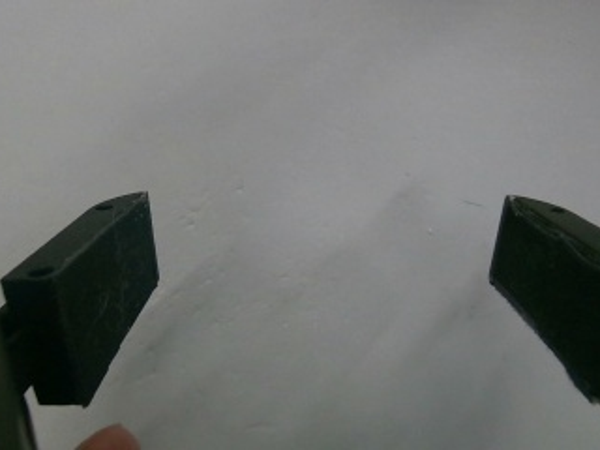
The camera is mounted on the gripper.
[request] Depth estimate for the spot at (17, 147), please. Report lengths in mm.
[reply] Somewhere near 138 mm.
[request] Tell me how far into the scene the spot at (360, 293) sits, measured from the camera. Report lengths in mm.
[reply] About 124 mm from the camera.
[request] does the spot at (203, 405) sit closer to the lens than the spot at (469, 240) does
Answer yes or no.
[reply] yes
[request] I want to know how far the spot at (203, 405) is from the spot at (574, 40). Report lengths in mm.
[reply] 193 mm or so.
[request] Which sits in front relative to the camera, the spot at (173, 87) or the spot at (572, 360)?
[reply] The spot at (572, 360).
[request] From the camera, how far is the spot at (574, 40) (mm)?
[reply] 164 mm or so.
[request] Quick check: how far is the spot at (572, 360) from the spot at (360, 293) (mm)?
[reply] approx 59 mm
